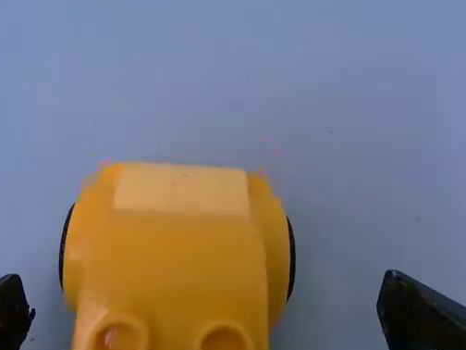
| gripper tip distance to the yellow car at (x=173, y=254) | 1.1 in |
